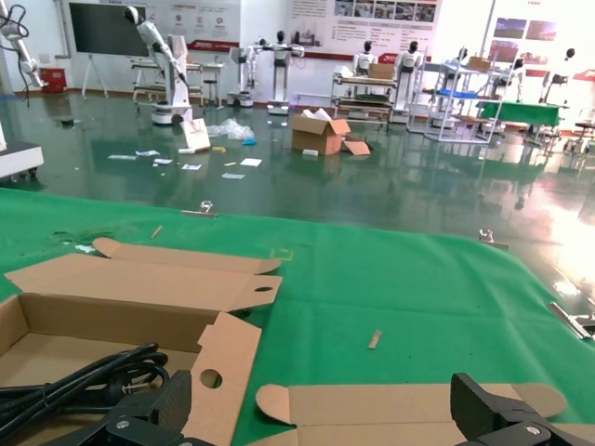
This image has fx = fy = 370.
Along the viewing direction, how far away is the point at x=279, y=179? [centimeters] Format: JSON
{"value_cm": 334.1}
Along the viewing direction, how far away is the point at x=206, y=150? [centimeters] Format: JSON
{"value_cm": 395.7}
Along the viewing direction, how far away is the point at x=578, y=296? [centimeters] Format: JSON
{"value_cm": 190.8}
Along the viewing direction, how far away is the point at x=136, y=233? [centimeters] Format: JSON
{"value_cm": 66.1}
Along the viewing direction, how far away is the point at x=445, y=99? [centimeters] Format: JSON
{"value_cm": 493.0}
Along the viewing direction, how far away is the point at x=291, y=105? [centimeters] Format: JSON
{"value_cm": 588.4}
